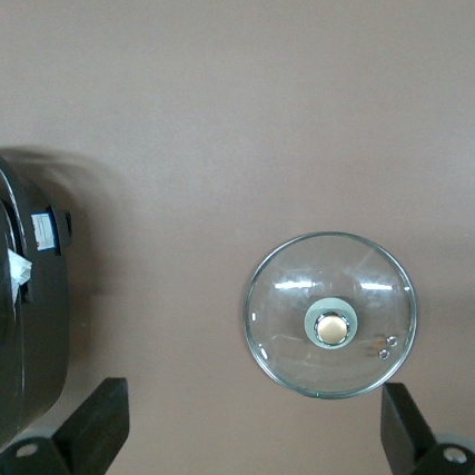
Query: Looking down the gripper's axis, how far ahead of the tips is the lid at (332, 315), in centimeters?
Result: 39cm
Query: Which direction and how far sideways to align the fingertips with the lid at (332, 315), in centimeters?
Result: right by 7cm
